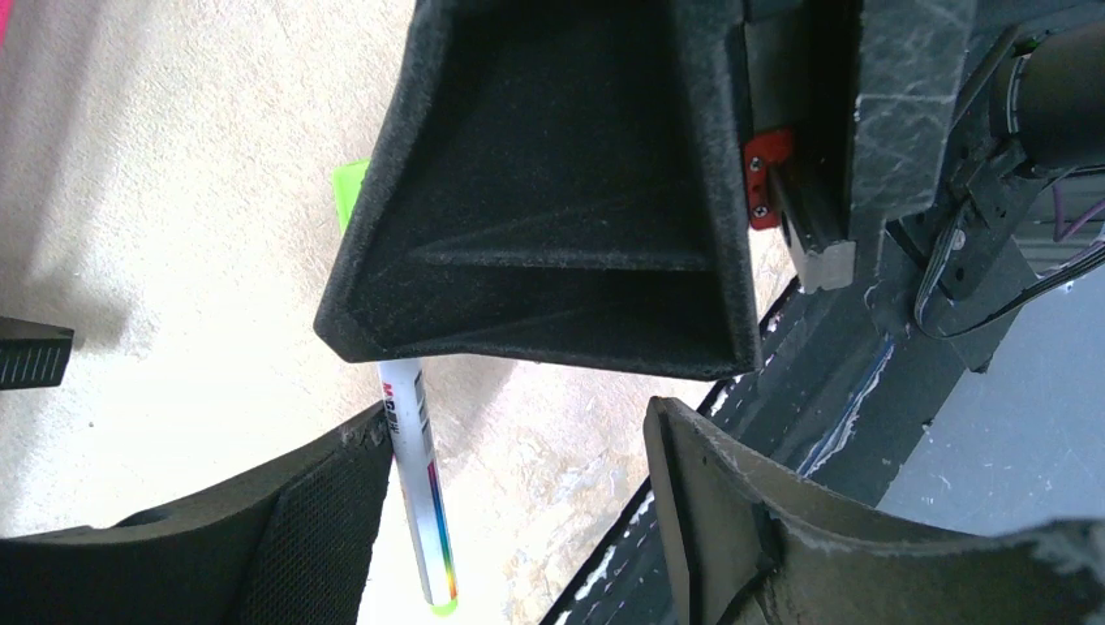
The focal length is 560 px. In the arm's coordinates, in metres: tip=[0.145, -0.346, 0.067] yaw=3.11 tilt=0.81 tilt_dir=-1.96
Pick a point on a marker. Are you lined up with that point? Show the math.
Marker: at (396, 397)
Spot straight below the gripper: (482, 374)
Gap right in the picture ≈ -0.035 m
Gap up in the picture ≈ 0.006 m (as if seen from straight overhead; perspective puts the point's pixel below the landing spot)
Picture right, in the arm's axes = (cos(yaw), sin(yaw)) = (cos(3.11), sin(3.11)) = (-1.000, 0.032)
Picture up, in the arm's axes = (-sin(yaw), cos(yaw)) = (-0.032, -1.000)
Move = gap right × picture right + gap up × picture up = -0.035 × (-1.000, 0.032) + 0.006 × (-0.032, -1.000) = (0.035, -0.007) m
Goal = tip + move = (0.145, -0.346) + (0.035, -0.007) = (0.180, -0.353) m
Distance to move = √(0.035² + (-0.007)²) = 0.036 m
Lined up (within 0.02 m)? 0.036 ≥ 0.02, so no
